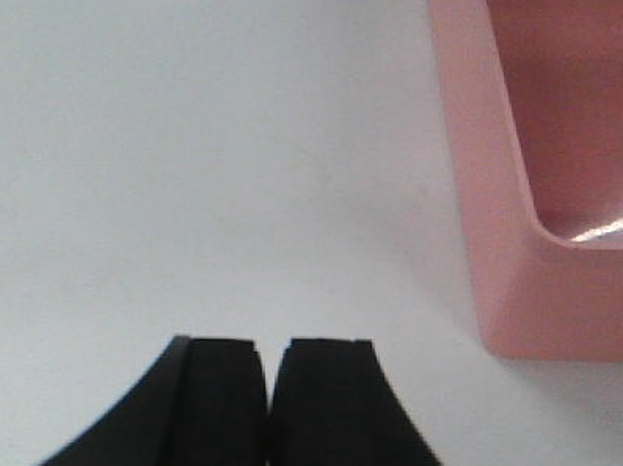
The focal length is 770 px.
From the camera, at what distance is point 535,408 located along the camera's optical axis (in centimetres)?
32.4

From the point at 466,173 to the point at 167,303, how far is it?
0.478 ft

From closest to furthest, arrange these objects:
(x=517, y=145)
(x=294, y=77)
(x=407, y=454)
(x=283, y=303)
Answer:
(x=407, y=454) → (x=517, y=145) → (x=283, y=303) → (x=294, y=77)

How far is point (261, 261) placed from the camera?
0.356 metres

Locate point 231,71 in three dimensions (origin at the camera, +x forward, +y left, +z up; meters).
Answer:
(0.425, 0.044, 0.089)

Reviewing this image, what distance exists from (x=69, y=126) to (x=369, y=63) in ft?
0.553

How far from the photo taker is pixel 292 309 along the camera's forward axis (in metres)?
0.342

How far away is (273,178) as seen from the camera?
1.265ft

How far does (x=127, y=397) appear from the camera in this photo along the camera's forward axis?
9.7 centimetres

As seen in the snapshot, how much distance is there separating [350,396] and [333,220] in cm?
27.5

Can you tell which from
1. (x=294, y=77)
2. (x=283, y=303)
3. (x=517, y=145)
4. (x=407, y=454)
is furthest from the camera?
(x=294, y=77)

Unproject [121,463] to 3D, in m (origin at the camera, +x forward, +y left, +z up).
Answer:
(0.080, 0.020, -0.024)

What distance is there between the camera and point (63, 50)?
42.2 centimetres

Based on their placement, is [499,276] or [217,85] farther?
[217,85]

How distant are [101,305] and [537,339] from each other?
18.2cm

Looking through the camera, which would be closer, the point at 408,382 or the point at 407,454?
the point at 407,454

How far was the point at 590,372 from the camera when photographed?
0.335 metres

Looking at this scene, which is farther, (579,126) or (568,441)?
(579,126)

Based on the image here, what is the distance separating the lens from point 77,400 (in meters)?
0.305

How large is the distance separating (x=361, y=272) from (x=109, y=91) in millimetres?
169

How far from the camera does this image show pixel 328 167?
0.392 m

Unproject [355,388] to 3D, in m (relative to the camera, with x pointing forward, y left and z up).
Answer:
(0.100, -0.006, -0.020)
